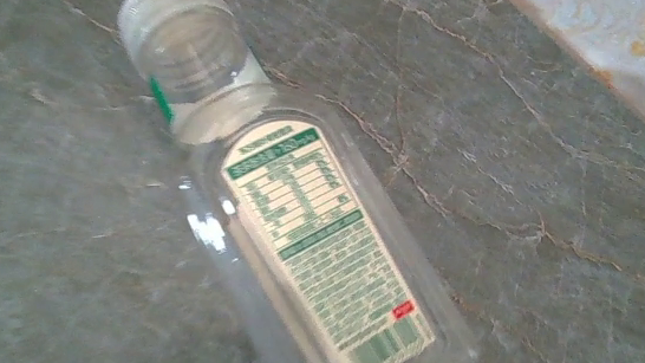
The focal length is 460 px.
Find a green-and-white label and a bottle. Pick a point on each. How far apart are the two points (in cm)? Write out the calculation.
Green-and-white label: at (301, 206), depth ≈ 12.9 cm
Bottle: at (356, 329), depth ≈ 12.3 cm
Difference across the image ≈ 3.6 cm
Depth difference = 12.9 - 12.3 = 0.6 cm
Total distance = √(difference across the image² + depth difference²) = √(3.6² + 0.6²) = 3.6 cm
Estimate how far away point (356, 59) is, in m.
0.213
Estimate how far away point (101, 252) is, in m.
0.177
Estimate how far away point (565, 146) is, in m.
0.215
